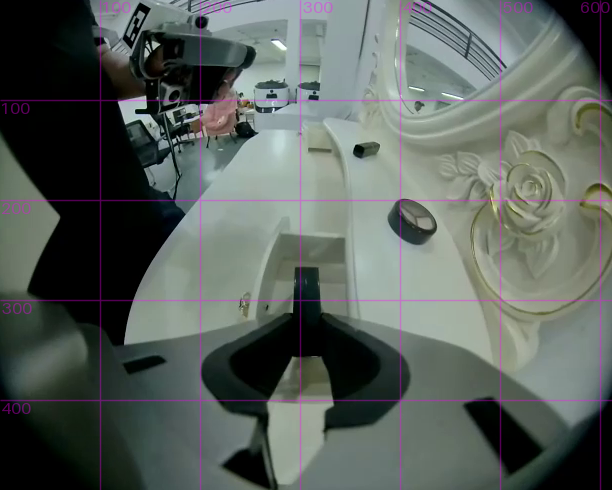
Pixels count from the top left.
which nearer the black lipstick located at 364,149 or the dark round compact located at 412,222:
The dark round compact.
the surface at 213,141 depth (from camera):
174.4 cm.
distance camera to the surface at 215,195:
26.7 cm.
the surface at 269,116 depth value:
145.5 cm.
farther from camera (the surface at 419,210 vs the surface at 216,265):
The surface at 216,265.
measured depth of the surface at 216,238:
20.9 cm.
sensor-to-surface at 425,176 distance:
18.1 cm.
